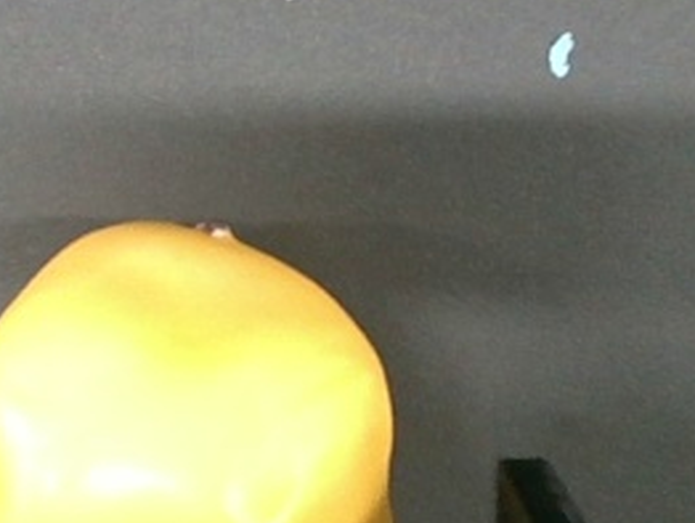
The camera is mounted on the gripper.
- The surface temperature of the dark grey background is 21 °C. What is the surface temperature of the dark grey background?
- The surface temperature of the dark grey background is 21 °C.
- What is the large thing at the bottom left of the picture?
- A shiny yellow, fruit-like object
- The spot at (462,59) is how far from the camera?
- 16.2 cm
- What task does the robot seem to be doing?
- Possibly reaching for an object
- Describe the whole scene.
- A shiny, rounded object fills much of one side of the view, against a plain dark grey surface. A small pale blue mark and part of a black object can also be seen. The picture is a little blurry, with soft shadows across the surface.
